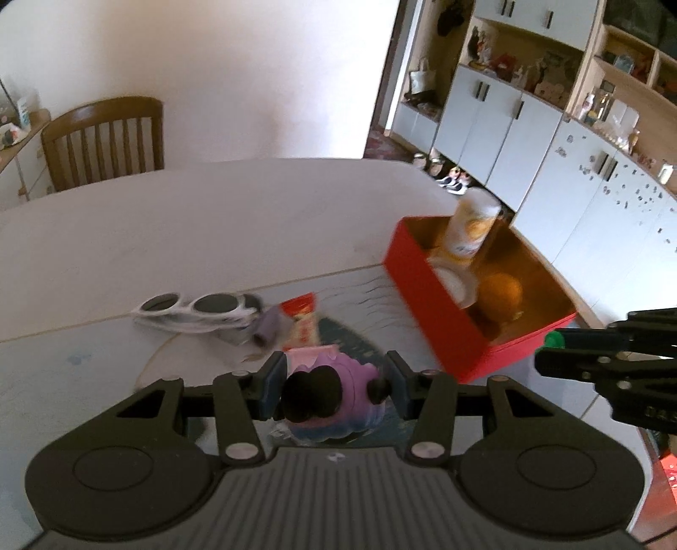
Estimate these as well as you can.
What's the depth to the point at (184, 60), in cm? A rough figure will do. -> Estimated at 77 cm.
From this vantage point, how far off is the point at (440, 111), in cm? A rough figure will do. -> It's 241 cm away.
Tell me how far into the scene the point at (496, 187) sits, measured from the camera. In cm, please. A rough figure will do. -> I'd estimate 201 cm.
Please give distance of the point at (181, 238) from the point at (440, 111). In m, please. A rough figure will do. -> Just about 2.76 m.
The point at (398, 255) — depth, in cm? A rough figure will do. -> The depth is 35 cm.
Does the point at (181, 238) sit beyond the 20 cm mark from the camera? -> Yes
